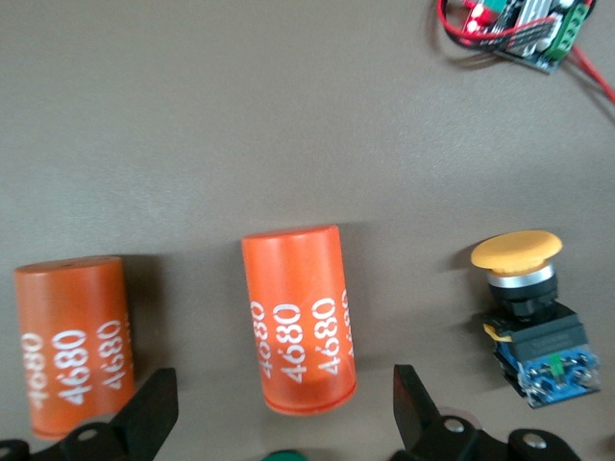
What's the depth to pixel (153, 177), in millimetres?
202 millimetres
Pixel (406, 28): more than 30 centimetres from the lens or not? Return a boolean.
false
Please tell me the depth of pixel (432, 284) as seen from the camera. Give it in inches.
7.8 inches
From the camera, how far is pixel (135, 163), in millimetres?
202 millimetres
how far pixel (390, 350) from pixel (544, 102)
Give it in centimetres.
15.1 centimetres
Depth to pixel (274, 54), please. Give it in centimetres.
19.2 centimetres
